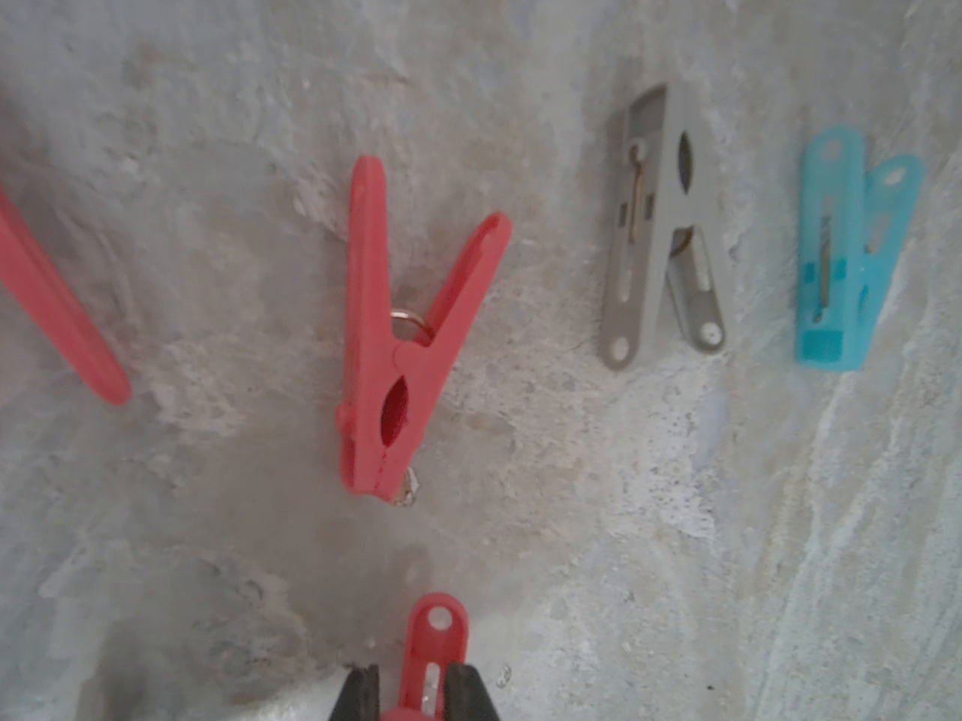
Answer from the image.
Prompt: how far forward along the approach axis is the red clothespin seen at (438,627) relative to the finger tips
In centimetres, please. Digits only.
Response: 1.4

